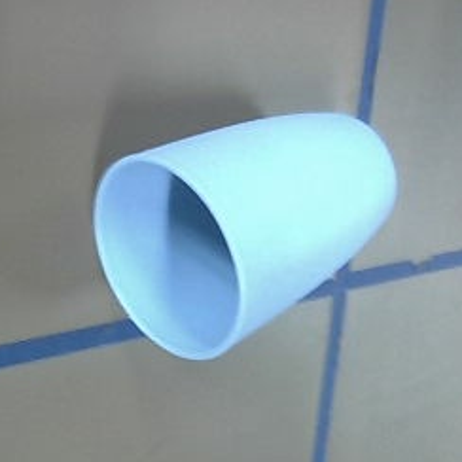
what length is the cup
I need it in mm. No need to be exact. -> It's 122 mm long.
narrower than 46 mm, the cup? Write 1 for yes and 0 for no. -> 0
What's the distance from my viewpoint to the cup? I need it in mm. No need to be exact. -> Depth: 287 mm.
